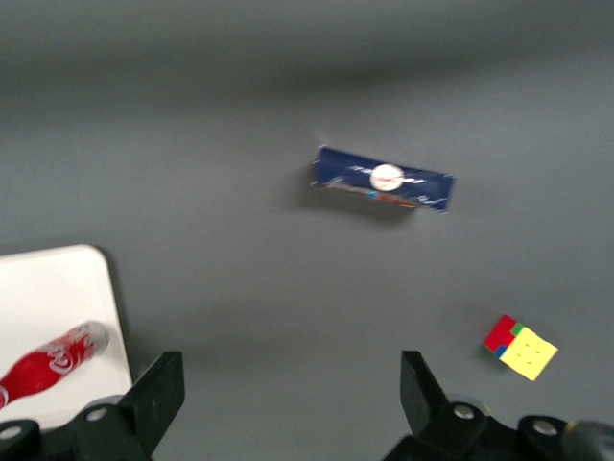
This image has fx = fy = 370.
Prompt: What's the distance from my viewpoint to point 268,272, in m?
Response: 0.546 meters

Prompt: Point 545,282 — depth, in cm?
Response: 54.4 centimeters

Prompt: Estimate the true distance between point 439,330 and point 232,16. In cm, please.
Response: 54.3 centimeters

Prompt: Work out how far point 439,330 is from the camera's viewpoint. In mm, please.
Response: 552 millimeters

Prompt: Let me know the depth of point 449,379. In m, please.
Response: 0.559 meters

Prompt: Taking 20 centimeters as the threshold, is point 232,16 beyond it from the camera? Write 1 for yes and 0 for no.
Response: 1

